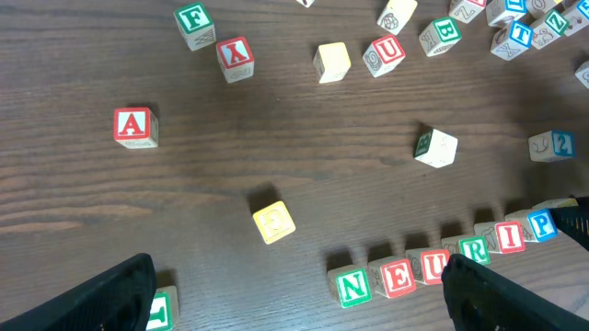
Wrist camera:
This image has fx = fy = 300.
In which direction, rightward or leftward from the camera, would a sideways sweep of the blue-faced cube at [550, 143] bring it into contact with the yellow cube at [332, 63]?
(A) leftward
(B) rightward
A
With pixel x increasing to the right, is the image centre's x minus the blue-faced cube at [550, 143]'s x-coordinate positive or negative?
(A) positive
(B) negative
B
